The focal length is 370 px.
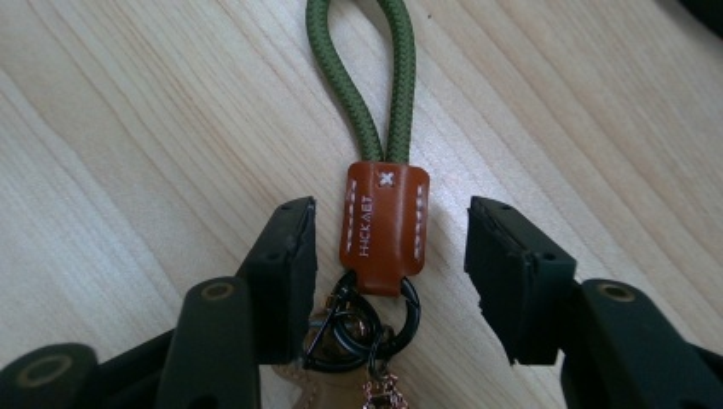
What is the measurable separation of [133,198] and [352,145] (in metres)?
0.072

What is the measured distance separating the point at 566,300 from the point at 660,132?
9.7 cm

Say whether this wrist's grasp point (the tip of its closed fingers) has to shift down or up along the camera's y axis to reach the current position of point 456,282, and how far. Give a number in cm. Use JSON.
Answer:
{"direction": "down", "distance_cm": 1.9}

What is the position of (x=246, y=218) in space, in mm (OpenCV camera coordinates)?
(-37, 5, 120)

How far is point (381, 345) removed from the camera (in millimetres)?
108

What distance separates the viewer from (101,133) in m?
0.119

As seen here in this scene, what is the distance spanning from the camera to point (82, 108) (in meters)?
0.119

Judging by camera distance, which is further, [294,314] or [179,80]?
[179,80]

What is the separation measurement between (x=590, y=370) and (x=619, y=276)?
0.267ft

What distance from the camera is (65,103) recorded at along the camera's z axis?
4.69 inches

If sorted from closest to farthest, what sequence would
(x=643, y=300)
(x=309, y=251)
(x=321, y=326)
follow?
(x=643, y=300) < (x=309, y=251) < (x=321, y=326)

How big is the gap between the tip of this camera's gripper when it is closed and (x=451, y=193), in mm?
25

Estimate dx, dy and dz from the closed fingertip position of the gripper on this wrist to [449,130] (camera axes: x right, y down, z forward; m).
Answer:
(0.021, -0.031, 0.011)

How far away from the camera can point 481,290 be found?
0.088 m

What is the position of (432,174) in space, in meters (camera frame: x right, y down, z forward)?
(0.024, -0.010, 0.123)

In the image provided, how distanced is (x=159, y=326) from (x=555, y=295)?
0.371 feet

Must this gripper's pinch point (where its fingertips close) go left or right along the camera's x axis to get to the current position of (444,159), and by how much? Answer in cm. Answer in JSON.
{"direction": "right", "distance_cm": 1.9}

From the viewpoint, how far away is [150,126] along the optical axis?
0.120m

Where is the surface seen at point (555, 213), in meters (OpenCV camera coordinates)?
(0.065, 0.003, 0.124)

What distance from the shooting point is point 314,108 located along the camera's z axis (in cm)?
12.2

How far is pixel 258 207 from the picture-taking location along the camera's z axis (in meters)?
0.120

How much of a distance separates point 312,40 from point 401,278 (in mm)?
79

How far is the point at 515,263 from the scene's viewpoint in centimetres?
7.1

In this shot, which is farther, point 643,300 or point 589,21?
point 589,21

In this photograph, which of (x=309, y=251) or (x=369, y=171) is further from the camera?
(x=369, y=171)

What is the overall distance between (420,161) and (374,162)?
0.020 meters

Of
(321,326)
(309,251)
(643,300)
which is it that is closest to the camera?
(643,300)
